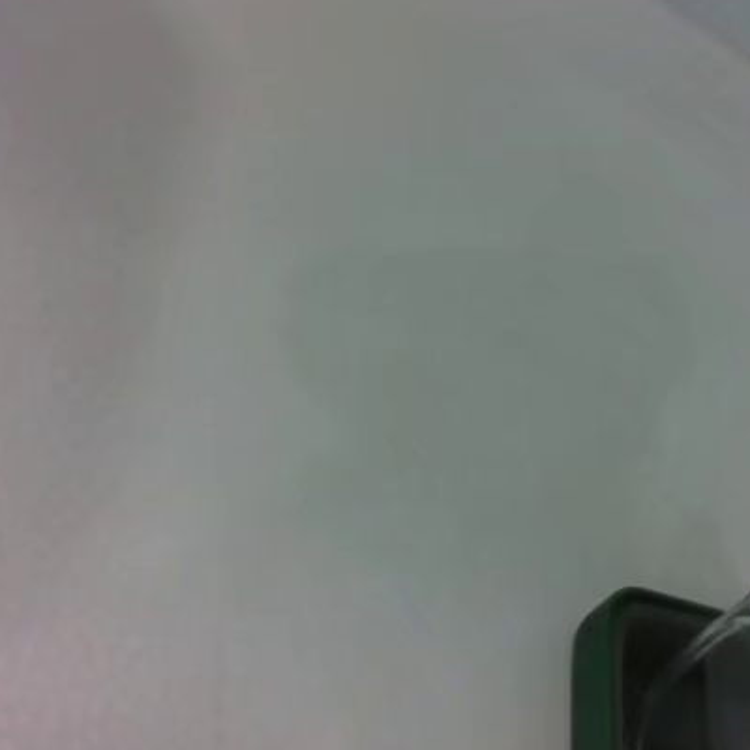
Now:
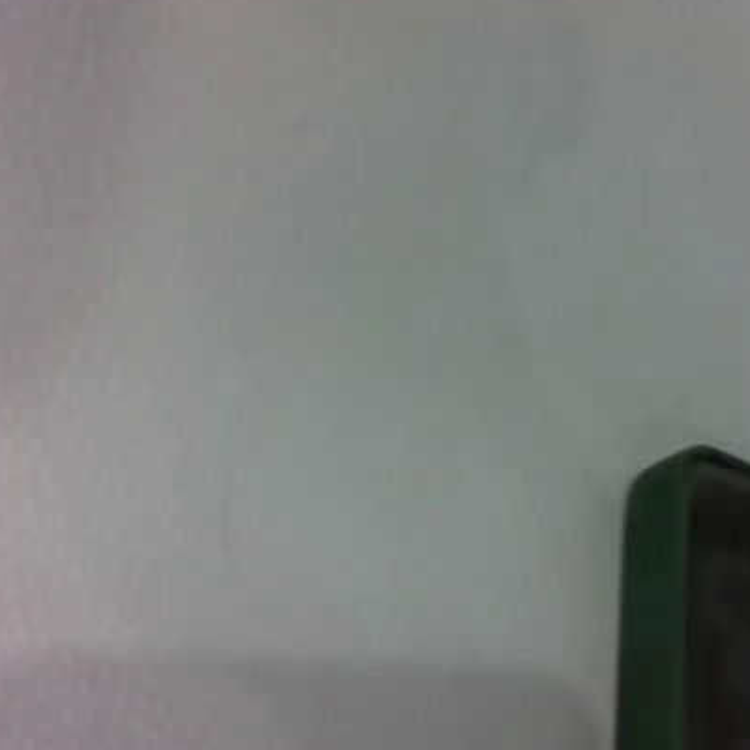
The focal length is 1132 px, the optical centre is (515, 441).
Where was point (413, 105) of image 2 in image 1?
[391, 353]
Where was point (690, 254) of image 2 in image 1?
[665, 448]
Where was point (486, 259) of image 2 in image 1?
[459, 471]
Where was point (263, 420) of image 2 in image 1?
[249, 625]
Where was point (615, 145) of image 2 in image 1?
[586, 362]
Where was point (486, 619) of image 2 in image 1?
out of view
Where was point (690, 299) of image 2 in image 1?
[666, 487]
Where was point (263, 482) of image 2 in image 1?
[248, 678]
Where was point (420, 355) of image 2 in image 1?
[396, 558]
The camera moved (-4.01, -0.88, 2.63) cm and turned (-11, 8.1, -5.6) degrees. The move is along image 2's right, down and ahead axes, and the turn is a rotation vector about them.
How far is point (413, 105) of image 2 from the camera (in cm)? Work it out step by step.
Same point in image 1: (391, 353)
Lens distortion: small
Corrected for the turn = (391, 353) rotated by (11, -8.1, 5.6) degrees = (239, 102)
Parallax in x = 239 - 413 = -174 px
Pixels from centre = 239 - 515 = -276 px
Depth = (focal length · move right - pixels from centre · move ahead) / parallax = (1132 · (-4.01) - (-276) · 2.63) / (-174) = (-4539.32 - (-725.88)) / (-174) = -3813.44 / (-174) = 21.9 cm
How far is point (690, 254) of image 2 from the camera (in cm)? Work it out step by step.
Same point in image 1: (665, 448)
Lens distortion: small
Corrected for the turn = (665, 448) rotated by (11, -8.1, 5.6) degrees = (514, 236)
Parallax in x = 514 - 690 = -176 px
Pixels from centre = 514 - 515 = -1 px
Depth = (focal length · move right - pixels from centre · move ahead) / parallax = (1132 · (-4.01) - (-1) · 2.63) / (-176) = (-4539.32 - (-2.63)) / (-176) = -4536.69 / (-176) = 25.8 cm
